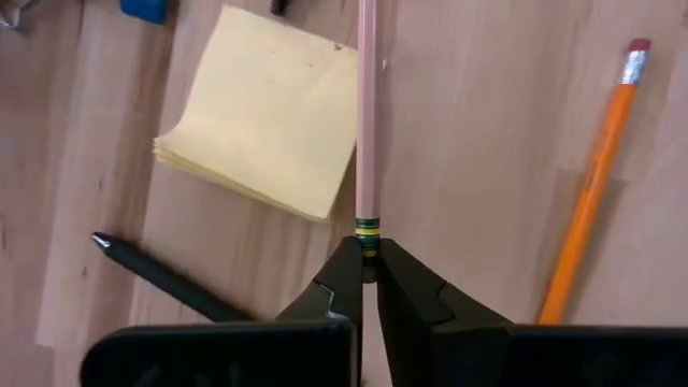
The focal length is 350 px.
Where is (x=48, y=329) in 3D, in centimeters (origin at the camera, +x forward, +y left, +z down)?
(16.7, 14.4, 6.4)

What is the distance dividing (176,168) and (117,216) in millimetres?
37

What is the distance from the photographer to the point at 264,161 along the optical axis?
0.148 m

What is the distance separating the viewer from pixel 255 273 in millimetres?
162

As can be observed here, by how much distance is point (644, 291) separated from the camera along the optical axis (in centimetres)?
15.5

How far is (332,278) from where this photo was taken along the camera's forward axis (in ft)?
0.249

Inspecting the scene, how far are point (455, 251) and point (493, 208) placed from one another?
0.085ft

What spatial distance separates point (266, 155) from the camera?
148mm

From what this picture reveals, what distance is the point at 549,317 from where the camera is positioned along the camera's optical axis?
15.4 centimetres

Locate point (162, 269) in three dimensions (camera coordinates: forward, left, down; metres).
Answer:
(0.159, 0.085, 0.034)

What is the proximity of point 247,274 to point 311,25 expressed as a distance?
0.385ft

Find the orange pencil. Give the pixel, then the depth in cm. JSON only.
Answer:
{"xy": [593, 184], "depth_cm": 15.0}

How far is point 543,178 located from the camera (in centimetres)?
15.5

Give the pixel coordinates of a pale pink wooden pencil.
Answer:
[366, 118]

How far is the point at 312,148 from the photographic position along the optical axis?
0.491 ft

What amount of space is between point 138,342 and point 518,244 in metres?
0.157
